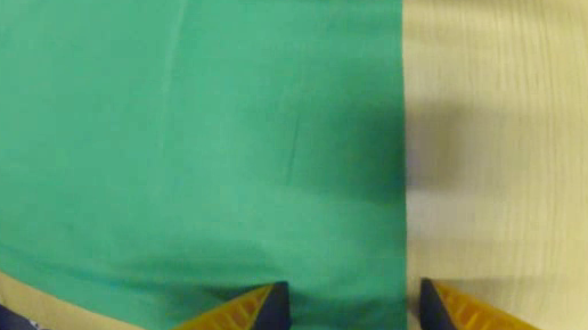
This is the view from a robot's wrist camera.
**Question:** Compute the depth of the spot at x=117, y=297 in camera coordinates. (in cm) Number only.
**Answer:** 14.6

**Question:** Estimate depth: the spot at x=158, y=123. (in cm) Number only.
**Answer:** 13.8

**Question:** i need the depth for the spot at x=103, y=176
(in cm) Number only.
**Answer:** 14.2

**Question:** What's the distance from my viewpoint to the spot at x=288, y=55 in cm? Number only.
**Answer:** 13.1

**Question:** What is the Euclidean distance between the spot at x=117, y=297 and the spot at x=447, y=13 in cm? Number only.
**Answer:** 20.0

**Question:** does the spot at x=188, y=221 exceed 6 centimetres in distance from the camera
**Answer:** yes

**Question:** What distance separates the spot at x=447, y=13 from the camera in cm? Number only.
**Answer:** 12.3

